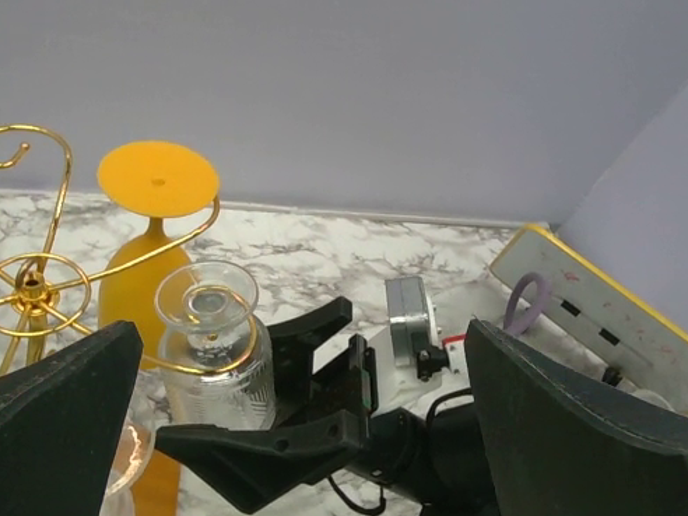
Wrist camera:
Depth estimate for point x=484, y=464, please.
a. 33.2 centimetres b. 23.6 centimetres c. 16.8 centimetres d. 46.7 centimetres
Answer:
a
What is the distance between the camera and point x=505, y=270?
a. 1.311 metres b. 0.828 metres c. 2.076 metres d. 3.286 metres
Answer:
b
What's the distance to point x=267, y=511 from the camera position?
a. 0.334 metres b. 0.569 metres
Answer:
b
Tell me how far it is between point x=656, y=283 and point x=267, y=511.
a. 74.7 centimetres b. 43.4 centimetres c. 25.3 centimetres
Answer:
a
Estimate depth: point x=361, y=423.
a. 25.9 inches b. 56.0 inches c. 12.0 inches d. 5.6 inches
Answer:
c
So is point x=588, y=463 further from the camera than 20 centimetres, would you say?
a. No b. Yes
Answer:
a
